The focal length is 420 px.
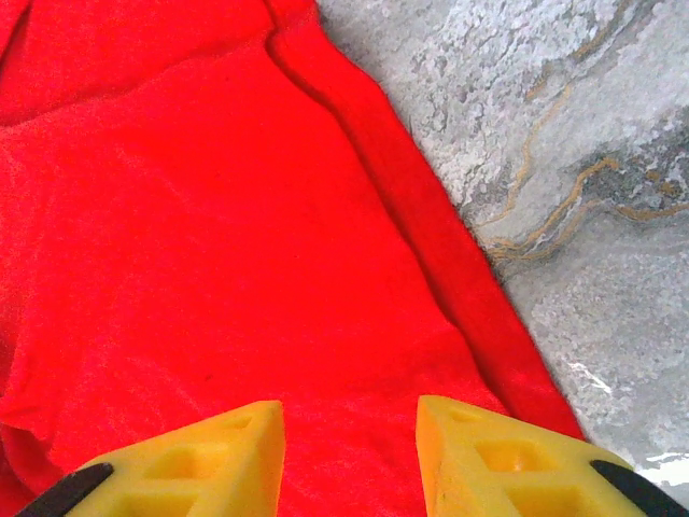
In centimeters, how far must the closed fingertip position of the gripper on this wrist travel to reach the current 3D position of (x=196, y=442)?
3.5

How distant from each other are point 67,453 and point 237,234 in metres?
0.240

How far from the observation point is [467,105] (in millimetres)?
123

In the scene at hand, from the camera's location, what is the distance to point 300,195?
15.9 cm

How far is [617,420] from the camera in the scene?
115mm

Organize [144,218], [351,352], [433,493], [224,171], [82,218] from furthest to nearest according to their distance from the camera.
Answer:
[82,218] > [144,218] > [224,171] > [351,352] > [433,493]

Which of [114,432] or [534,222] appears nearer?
[534,222]

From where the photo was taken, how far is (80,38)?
0.222m

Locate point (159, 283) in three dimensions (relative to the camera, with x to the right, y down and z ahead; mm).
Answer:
(-96, 13, 215)

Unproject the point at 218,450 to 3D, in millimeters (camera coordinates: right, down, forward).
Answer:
(-22, 33, 71)

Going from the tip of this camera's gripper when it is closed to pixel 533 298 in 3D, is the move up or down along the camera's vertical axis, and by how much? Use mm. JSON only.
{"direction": "up", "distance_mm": 24}

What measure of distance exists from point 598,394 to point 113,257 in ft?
0.785

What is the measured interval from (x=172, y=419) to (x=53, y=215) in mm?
154

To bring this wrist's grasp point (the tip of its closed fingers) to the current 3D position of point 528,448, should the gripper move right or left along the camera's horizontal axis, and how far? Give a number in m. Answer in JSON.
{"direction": "right", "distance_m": 0.030}

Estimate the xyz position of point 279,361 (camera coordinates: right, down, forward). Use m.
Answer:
(-0.028, 0.043, 0.179)

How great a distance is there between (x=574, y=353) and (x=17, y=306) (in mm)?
378

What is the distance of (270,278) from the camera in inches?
6.84

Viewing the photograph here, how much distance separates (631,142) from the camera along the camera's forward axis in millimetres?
104

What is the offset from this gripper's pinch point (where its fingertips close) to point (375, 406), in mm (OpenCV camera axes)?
(10, 19, 63)

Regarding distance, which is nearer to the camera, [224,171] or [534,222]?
[534,222]

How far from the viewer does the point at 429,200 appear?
133 millimetres

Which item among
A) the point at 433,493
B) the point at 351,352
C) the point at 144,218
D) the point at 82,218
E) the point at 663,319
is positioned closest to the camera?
the point at 433,493

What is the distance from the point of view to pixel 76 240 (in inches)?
10.12

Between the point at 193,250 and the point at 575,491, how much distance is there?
0.584ft

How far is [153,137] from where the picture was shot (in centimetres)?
20.2

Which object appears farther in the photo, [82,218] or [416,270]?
[82,218]

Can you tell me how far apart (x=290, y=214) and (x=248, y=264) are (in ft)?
0.106
